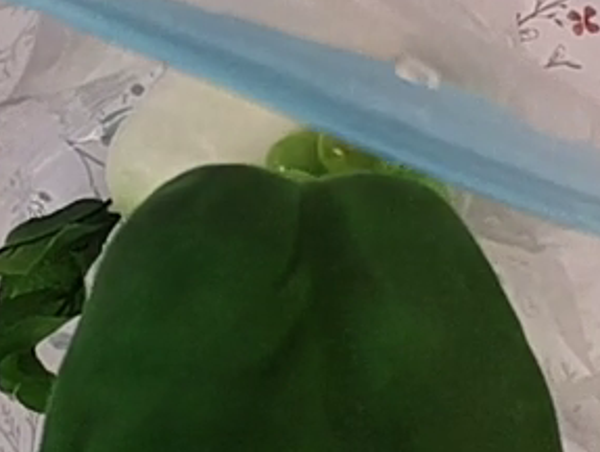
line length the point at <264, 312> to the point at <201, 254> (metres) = 0.01
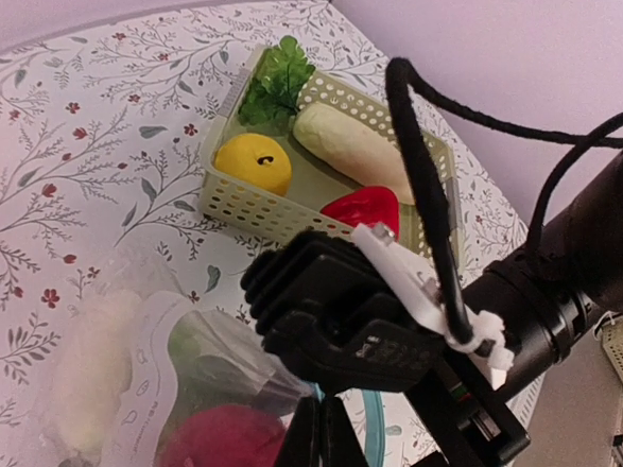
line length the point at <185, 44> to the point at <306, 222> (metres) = 0.33
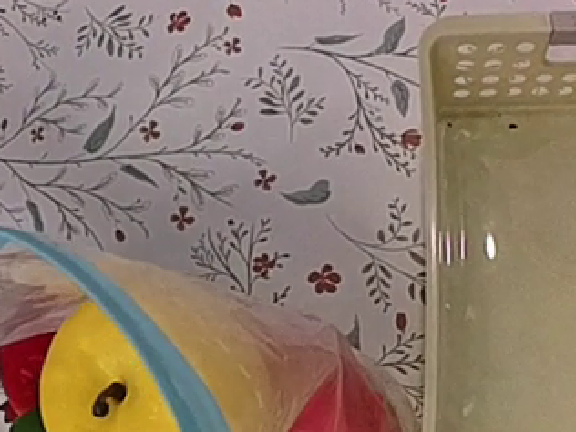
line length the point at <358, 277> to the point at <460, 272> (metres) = 0.06
